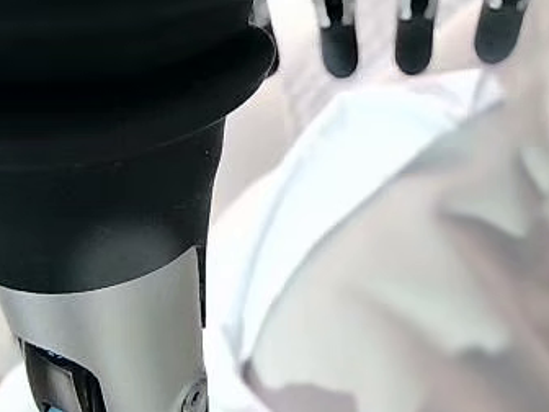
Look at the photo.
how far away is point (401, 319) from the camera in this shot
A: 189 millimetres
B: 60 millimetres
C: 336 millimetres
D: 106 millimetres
C: 336 millimetres
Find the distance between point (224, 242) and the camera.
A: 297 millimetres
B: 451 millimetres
B: 451 millimetres
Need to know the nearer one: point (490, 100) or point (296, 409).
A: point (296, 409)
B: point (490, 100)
A: point (296, 409)
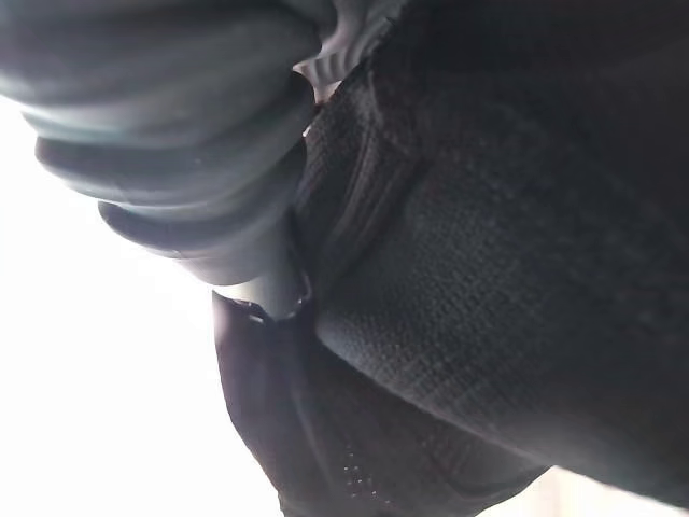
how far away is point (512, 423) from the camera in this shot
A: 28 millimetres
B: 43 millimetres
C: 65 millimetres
C: 65 millimetres
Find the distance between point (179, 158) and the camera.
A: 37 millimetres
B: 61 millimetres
B: 61 millimetres
